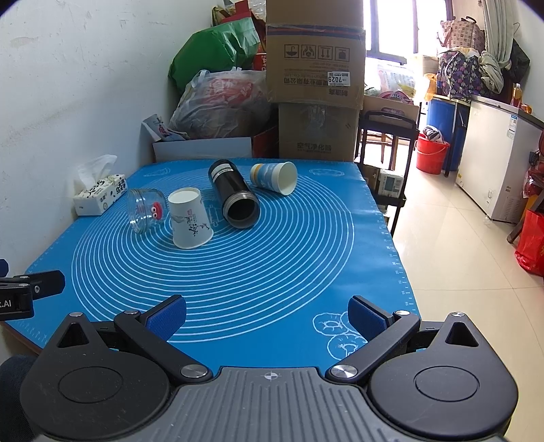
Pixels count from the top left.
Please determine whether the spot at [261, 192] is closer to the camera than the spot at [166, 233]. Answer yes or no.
No
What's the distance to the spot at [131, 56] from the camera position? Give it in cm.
Approximately 55.9 cm
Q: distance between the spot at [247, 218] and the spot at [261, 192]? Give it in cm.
Approximately 14.9 cm
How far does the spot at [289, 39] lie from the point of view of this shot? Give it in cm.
Approximately 50.1 cm
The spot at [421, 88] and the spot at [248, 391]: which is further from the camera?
The spot at [421, 88]
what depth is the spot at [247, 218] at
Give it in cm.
Approximately 40.9 cm
